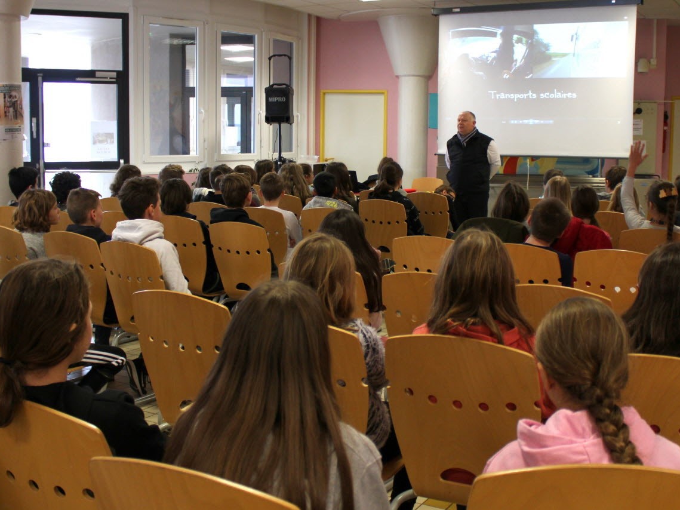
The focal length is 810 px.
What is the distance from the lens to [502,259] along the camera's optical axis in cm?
247

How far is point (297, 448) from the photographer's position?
1313 mm

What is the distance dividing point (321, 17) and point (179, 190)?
8367 mm

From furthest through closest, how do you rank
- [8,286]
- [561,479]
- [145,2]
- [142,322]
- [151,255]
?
[145,2]
[151,255]
[142,322]
[8,286]
[561,479]

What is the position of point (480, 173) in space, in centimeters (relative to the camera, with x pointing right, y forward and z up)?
(139, 804, 81)

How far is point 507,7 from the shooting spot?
34.4 feet

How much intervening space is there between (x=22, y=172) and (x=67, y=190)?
746mm

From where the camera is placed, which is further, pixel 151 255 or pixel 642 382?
pixel 151 255

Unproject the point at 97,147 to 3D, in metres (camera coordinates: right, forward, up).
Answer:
(-3.21, 10.58, 1.43)

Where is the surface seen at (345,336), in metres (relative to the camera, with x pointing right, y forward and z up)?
(0.02, 2.19, -0.22)

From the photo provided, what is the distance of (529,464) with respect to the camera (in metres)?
1.59

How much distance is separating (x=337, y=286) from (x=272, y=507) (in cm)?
132

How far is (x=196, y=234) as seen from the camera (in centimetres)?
489

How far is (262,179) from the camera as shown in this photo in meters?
5.91

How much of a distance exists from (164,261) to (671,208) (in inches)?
111

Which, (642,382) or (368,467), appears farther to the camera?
(642,382)

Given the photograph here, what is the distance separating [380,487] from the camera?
4.72ft

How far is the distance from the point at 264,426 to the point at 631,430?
2.46 feet

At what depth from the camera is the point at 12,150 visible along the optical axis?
317 inches

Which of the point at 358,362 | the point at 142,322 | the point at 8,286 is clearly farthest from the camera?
the point at 142,322

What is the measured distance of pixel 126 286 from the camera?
155 inches

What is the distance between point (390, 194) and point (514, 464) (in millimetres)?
4820

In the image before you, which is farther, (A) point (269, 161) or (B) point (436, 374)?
(A) point (269, 161)
